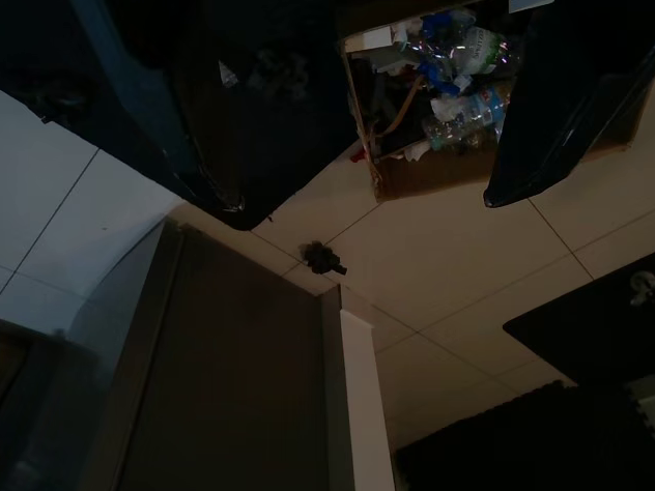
Depth estimate for pixel column 481, row 285, please. No need to be exact.
Answer: 106 cm
Depth estimate for pixel column 527, row 331, please. No need to be exact.
Answer: 124 cm
Depth estimate for pixel column 560, row 215, please. No need to be exact.
Answer: 90 cm
Depth estimate for pixel column 435, row 81, please. No need to be exact.
Answer: 56 cm
Depth estimate for pixel column 320, row 188, please. No need to be exact.
Answer: 81 cm
Depth estimate for pixel column 455, row 311, please. No need to be exact.
Answer: 114 cm
